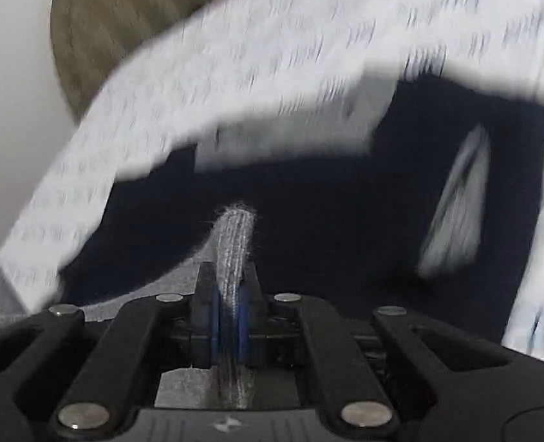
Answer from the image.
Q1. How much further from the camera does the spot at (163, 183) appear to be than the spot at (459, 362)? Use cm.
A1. 36.8cm

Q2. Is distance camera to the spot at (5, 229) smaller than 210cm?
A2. Yes

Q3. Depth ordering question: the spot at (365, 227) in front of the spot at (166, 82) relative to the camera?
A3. Yes

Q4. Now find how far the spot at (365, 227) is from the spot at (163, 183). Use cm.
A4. 25.4cm

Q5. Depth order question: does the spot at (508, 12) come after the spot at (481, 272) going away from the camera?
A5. Yes

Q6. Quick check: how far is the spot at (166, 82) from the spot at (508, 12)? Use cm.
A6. 51.6cm

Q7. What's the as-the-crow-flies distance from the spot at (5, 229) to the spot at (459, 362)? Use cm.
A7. 130.2cm

